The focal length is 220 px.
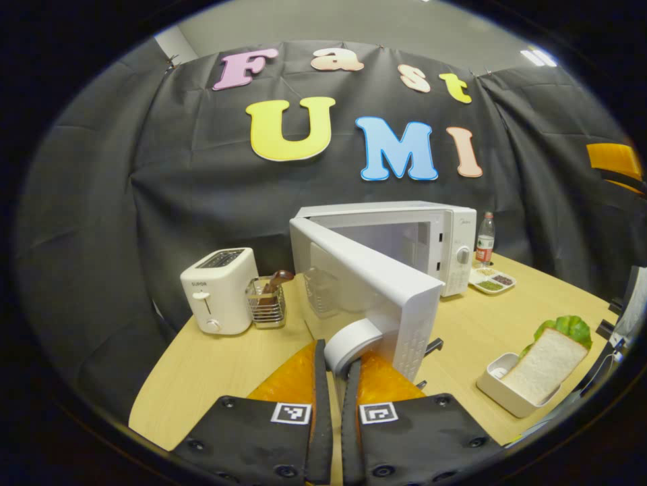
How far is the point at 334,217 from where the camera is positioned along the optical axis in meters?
0.42

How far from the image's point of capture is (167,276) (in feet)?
2.42

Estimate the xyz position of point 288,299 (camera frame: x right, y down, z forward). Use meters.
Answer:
(-0.107, 0.194, 0.629)

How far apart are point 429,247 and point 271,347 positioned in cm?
45.2

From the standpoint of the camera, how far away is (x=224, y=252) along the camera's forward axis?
588mm

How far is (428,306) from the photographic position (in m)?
0.10

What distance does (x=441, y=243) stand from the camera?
1.582 ft

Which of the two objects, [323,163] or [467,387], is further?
[323,163]

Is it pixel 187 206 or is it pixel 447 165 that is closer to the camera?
pixel 187 206

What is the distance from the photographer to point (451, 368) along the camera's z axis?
0.27m

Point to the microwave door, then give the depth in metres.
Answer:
[373,287], 0.120 metres

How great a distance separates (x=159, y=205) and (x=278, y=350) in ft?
2.48

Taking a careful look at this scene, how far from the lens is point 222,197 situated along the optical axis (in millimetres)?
721

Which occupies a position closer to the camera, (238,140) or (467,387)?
(467,387)

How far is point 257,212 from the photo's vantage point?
759mm

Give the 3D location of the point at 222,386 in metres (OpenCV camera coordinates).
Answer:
(-0.191, 0.296, 0.279)

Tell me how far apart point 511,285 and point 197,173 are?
1.18m

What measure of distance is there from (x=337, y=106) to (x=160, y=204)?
843mm
